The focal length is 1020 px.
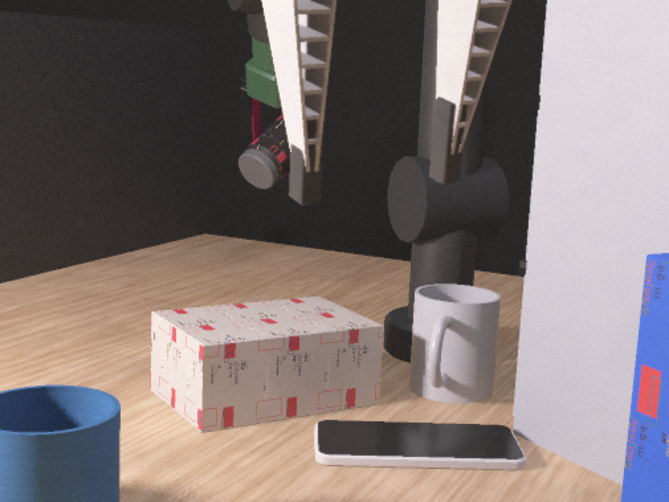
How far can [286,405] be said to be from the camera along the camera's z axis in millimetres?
780

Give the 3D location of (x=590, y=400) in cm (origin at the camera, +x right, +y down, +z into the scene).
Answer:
(17.8, 10.4, 70.3)

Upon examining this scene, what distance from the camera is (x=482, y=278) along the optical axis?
132.6 cm

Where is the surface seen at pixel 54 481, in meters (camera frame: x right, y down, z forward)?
(-0.137, 0.113, 0.508)

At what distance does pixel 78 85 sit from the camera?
125.9 cm

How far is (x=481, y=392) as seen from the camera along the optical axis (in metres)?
0.842

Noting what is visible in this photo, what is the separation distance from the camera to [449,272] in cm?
93.5

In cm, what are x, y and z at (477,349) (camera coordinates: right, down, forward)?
(11.7, 8.0, 83.1)

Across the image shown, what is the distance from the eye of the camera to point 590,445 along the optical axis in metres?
0.706

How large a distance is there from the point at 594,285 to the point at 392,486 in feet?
0.634

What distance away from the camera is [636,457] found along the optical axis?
581 mm

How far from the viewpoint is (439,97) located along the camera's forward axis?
40.4 centimetres

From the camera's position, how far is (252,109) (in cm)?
132.6
